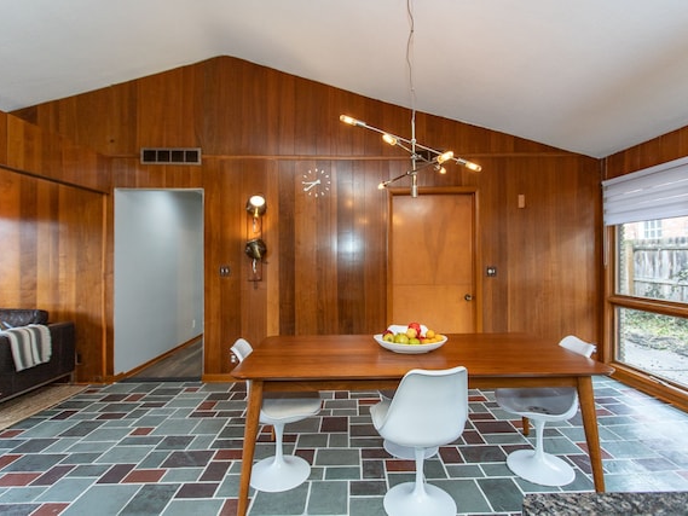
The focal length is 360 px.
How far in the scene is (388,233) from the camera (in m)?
3.88

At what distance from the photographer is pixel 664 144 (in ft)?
10.1

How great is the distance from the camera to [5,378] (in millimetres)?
3041

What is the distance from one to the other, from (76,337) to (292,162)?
9.43ft

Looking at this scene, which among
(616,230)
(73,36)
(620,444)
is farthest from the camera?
(616,230)

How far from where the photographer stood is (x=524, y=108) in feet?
10.8

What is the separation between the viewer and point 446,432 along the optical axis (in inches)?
66.3

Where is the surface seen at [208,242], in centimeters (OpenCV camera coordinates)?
(-145, -17, 394)

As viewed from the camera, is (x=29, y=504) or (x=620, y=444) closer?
(x=29, y=504)

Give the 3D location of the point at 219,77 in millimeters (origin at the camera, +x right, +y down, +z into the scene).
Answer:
(-1330, -1936, 3929)

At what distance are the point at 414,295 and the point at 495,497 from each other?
7.22 feet

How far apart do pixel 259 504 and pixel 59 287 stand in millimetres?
3288

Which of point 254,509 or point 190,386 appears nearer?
point 254,509

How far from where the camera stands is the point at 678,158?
291 cm

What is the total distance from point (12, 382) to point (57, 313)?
91 centimetres

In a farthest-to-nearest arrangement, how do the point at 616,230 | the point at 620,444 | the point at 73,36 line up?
the point at 616,230, the point at 73,36, the point at 620,444

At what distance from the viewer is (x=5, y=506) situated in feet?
6.45

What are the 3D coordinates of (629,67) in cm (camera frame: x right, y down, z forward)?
(200, -133, 243)

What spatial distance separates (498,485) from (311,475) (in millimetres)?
1098

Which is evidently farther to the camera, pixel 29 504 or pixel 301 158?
pixel 301 158

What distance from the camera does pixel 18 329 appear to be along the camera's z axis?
10.5 ft

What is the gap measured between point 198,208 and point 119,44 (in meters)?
2.85

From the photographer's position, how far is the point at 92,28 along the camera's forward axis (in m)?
3.10
